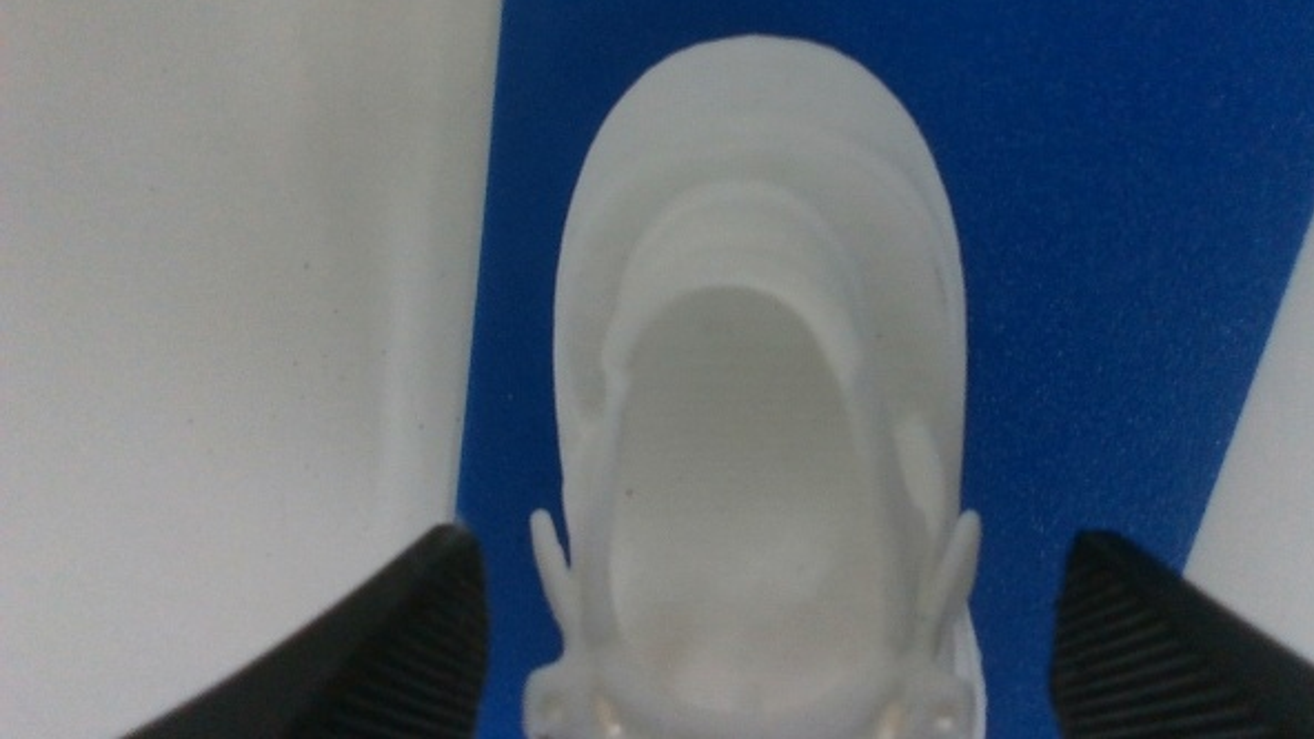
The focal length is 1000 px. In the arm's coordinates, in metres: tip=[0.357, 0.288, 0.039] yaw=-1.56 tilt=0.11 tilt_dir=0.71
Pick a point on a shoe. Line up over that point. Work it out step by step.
Shoe: at (755, 385)
Spot straight below the gripper: (761, 547)
Error right in the image: about -0.001 m
Error up in the image: about 0.023 m
Image right, in the arm's axes = (cos(yaw), sin(yaw)) = (cos(-1.56), sin(-1.56)) = (0.011, -1.000)
Image up, in the arm's axes = (-sin(yaw), cos(yaw)) = (1.000, 0.011)
Move = error right * image right + error up * image up = -0.001 * (0.011, -1.000) + 0.023 * (1.000, 0.011) = (0.023, 0.001) m
New position = tip + move = (0.357, 0.288) + (0.023, 0.001) = (0.380, 0.289) m
Distance to move = sqrt(0.023^2 + 0.001^2) = 0.023 m
Lined up already (within 0.02 m)? 0.023 >= 0.02, so no
